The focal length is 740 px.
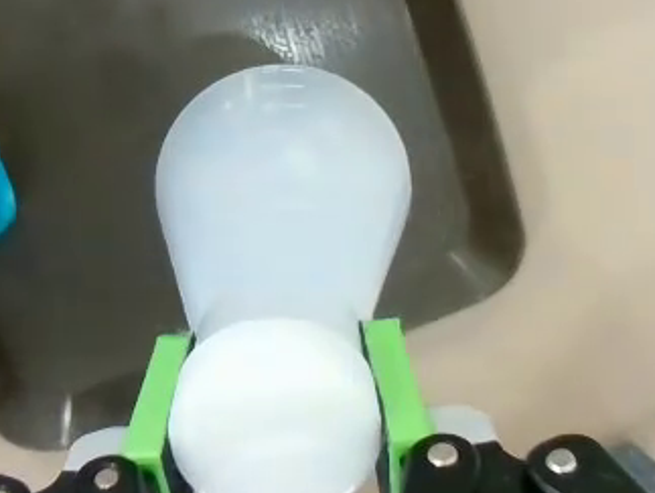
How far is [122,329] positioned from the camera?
366 millimetres

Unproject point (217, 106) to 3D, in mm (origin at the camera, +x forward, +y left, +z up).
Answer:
(215, 32, 42)

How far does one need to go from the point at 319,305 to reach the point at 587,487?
2.46 inches

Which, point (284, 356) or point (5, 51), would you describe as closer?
point (284, 356)

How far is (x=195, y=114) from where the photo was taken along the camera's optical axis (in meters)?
0.217

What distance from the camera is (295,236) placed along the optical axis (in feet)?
0.536

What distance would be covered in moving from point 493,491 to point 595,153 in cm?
32.2

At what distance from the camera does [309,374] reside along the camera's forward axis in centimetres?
12.1

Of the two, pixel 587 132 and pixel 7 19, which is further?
pixel 587 132

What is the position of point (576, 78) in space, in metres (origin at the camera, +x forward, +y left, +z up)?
(0.375, -0.136, 0.087)

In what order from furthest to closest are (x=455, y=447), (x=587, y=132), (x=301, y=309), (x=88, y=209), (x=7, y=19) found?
1. (x=587, y=132)
2. (x=88, y=209)
3. (x=7, y=19)
4. (x=301, y=309)
5. (x=455, y=447)

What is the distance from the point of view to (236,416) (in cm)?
12.0

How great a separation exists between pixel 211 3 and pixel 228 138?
152 millimetres

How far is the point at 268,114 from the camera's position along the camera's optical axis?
8.03 inches

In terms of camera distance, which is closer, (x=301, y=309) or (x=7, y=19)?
(x=301, y=309)

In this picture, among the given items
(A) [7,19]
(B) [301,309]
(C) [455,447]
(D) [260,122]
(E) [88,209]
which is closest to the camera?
(C) [455,447]

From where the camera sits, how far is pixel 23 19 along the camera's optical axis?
0.309 metres

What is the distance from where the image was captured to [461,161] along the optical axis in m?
0.368

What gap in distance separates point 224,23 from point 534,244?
0.205 meters

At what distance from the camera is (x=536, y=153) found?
384 mm

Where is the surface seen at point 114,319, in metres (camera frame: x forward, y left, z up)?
(0.363, 0.107, -0.038)

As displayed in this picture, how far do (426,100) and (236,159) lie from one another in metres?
0.188

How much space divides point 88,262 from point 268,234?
0.215 metres
